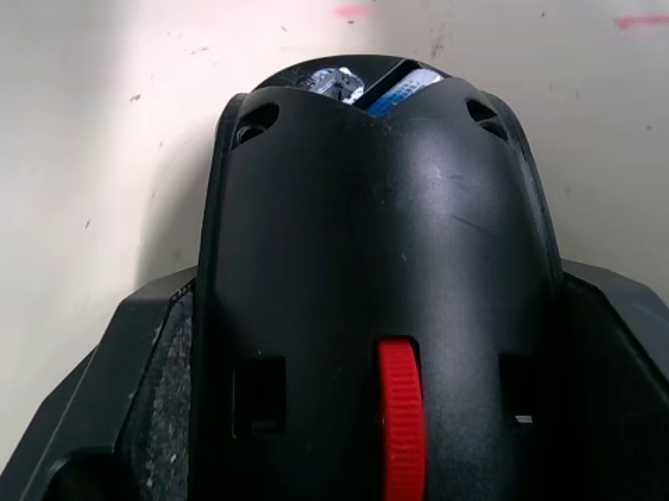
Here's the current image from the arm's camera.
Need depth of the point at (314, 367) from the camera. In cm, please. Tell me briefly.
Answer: About 7.4 centimeters from the camera.
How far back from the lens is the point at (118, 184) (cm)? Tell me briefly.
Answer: Its depth is about 12.2 centimeters.
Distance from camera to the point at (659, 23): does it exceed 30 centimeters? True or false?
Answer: False
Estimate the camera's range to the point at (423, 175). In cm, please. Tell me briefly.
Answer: The camera is 8.9 centimeters from the point at (423, 175).
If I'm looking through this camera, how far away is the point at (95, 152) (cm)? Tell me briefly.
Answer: It's about 12.7 centimeters away.
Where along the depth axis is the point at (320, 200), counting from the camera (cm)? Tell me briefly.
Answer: 8.6 centimeters.
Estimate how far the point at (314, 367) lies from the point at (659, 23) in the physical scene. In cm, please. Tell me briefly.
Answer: My estimate is 16.2 centimeters.
